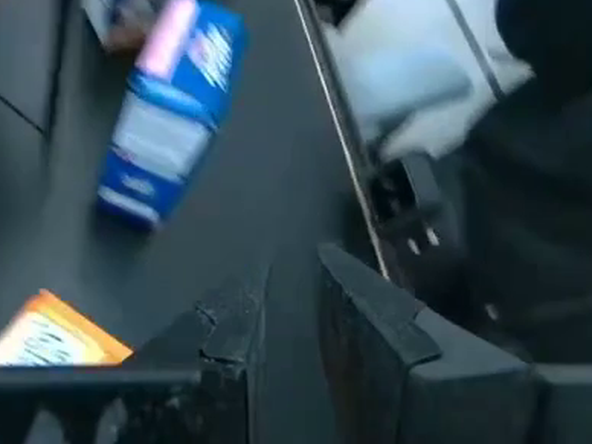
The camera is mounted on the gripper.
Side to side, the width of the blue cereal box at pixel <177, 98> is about 1.6 inches.
